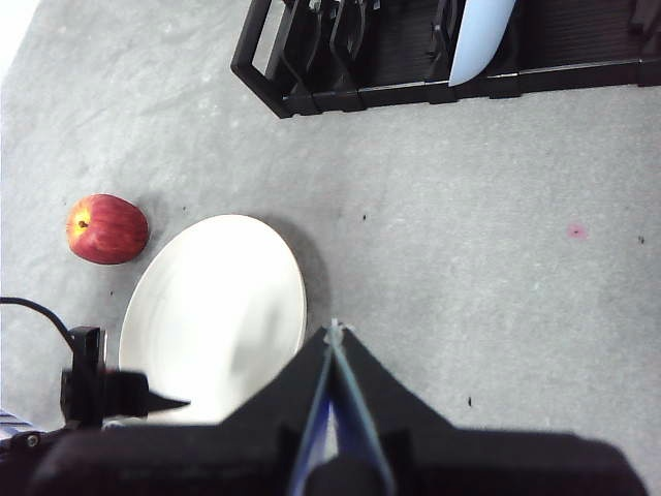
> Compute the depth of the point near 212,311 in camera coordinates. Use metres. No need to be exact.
Approximately 0.43 metres.
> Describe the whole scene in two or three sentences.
A grey surface holds a red and yellow apple next to a white plate on the left. A black rack with a pale blue item in it stands along the top. Dark gripper parts extend into the view from the bottom, and a small pink mark is visible on the surface at the right.
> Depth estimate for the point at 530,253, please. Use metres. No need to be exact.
Depth: 0.32 metres.
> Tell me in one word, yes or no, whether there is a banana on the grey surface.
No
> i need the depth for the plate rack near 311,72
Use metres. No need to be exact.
It's roughly 0.44 metres from the lens.
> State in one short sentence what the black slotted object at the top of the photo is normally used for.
It is normally used for holding dishes upright while they dry.
